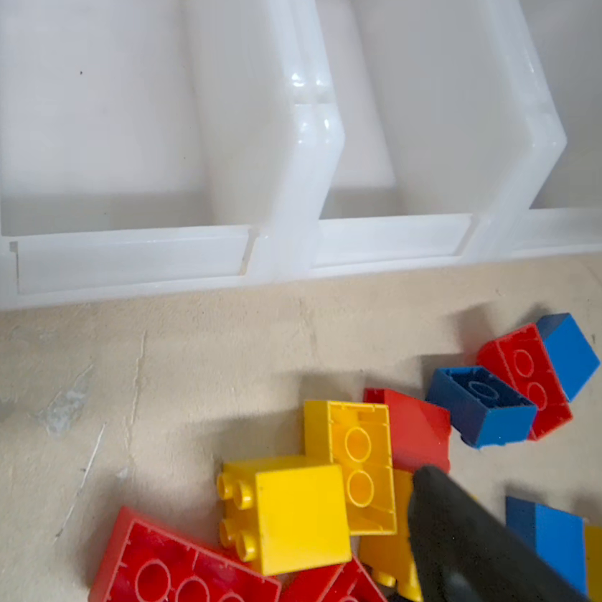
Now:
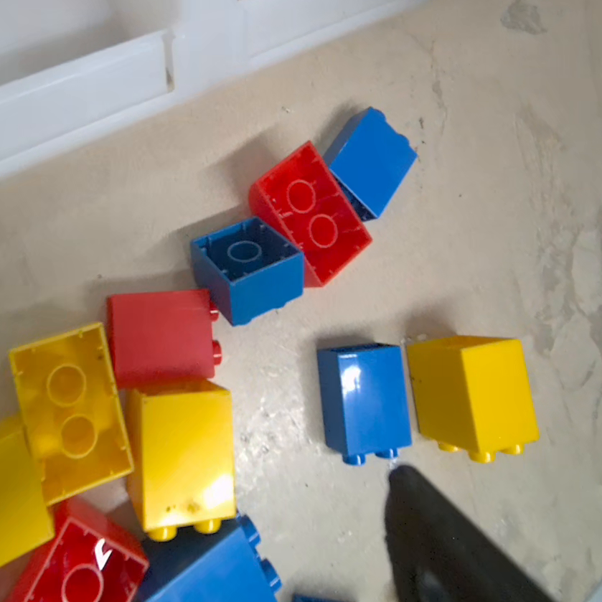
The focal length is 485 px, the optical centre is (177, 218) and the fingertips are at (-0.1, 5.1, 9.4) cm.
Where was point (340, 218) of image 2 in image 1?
[550, 392]
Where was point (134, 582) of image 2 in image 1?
out of view
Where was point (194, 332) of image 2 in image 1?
[436, 440]
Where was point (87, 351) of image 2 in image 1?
[375, 424]
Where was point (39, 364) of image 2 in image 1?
[343, 420]
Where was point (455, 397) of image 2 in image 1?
out of view
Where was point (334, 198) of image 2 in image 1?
[547, 373]
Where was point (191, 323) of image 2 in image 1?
[435, 432]
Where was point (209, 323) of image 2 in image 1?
[446, 437]
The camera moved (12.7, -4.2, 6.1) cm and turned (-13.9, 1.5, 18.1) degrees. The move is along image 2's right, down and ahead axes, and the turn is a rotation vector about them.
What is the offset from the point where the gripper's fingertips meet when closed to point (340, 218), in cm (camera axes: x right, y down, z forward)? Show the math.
In image 1: (550, 392)
Lens distortion: small
Corrected for the turn = (550, 392) rotated by (13.9, -1.5, -18.1) degrees = (537, 153)
Shift in x = 537 - 340 = 197 px
Pixels from centre = 537 - 177 = 360 px
Depth = (focal length × move right - pixels from centre × move ahead) / shift = (485 × 12.7 - 360 × 6.1) / 197 = (6159.5 - 2196) / 197 = 3963.5 / 197 = 20.1 cm
Right of the camera = (x - centre x) × depth / focal length = (340 - 177) × 20.1 / 485 = 6.8 cm
Down from the camera = (y - centre y) × depth / focal length = (218 - 218) × 20.1 / 485 = 0.0 cm
Offset = (right, down, depth) - fingertips = (6.8, 0.0, 20.1) - (-0.1, 5.1, 9.4) = (6.9, -5.1, 10.7) cm
Between the fingers? no
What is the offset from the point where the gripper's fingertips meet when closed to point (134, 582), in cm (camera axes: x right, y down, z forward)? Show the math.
In image 1: out of view, so can't triangulate
Depth by eye ≈ 15.9 cm
Right of the camera ≈ -1.4 cm
Down from the camera ≈ 11.2 cm
Offset = (right, down, depth) - fingertips = (-1.4, 11.2, 15.9) - (-0.1, 5.1, 9.4) = (-1.3, 6.1, 6.5) cm
Between the fingers? no
